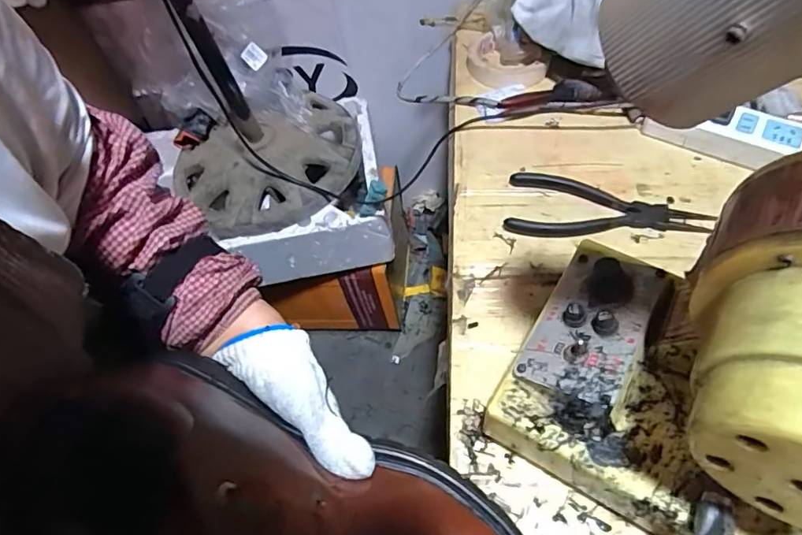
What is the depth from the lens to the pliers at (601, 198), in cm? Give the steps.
Edge pixels: (521, 189), (714, 217)
Actual span across the line of sight ≈ 18.7 cm
Span in the image = √((714 − 521)² + (217 − 189)²) = 195 px
Focal length ≈ 510 px
Depth = focal length × actual span / span in the image = 510 × 18.7 / 195 = 48.9 cm
